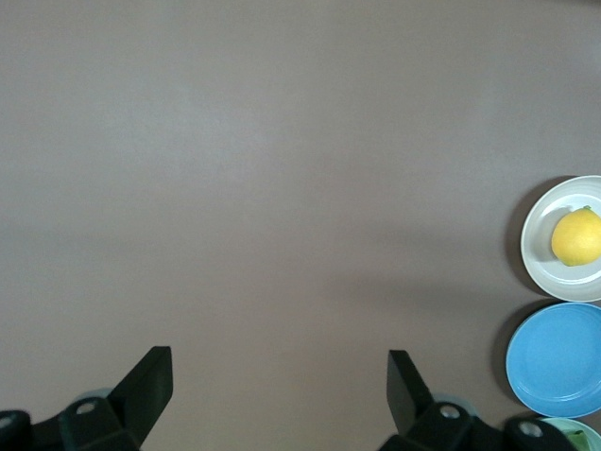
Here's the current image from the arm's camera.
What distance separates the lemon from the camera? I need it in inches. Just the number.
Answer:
20.2
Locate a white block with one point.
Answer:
No white block in view
